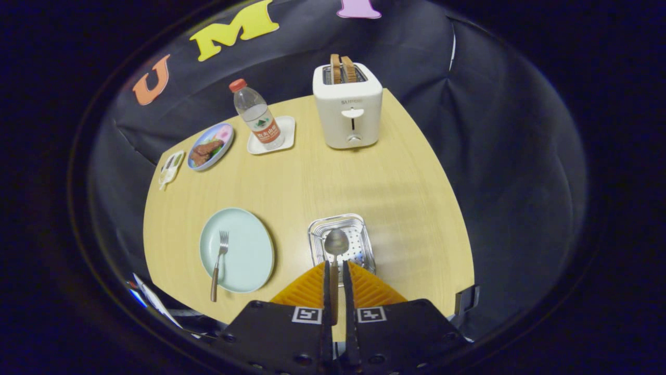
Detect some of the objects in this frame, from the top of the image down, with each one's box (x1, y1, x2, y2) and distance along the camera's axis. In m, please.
bread slice: [330, 54, 342, 84], 0.243 m
bread slice: [341, 56, 357, 83], 0.238 m
white toaster: [313, 63, 382, 149], 0.258 m
plastic water bottle: [229, 79, 284, 150], 0.246 m
white square plate: [247, 116, 296, 155], 0.436 m
oval plate: [187, 122, 234, 171], 0.427 m
light green plate: [200, 208, 274, 293], 0.269 m
metal wire basket: [308, 214, 376, 287], 0.269 m
fork: [211, 231, 229, 302], 0.297 m

